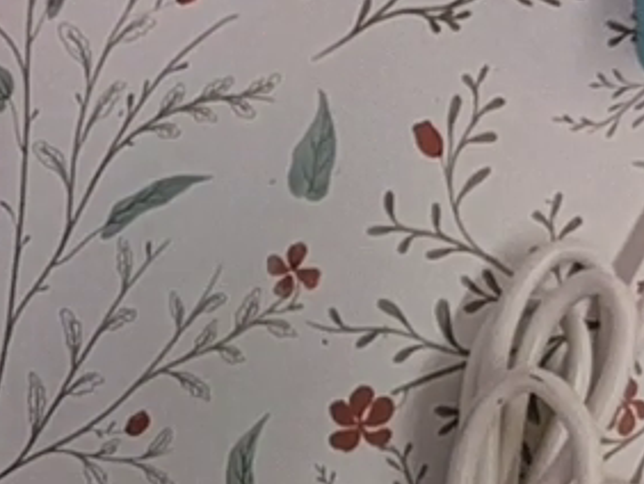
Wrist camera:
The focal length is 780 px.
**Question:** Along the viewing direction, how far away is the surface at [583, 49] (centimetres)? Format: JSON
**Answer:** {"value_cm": 22.4}

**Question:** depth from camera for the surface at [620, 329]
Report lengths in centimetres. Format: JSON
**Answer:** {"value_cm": 20.0}

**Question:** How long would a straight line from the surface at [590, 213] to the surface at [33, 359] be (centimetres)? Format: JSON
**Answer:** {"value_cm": 16.9}

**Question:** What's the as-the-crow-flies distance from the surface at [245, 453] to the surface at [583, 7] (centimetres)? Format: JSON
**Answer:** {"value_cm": 16.8}

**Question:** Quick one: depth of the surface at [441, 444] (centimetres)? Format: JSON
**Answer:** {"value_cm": 21.3}

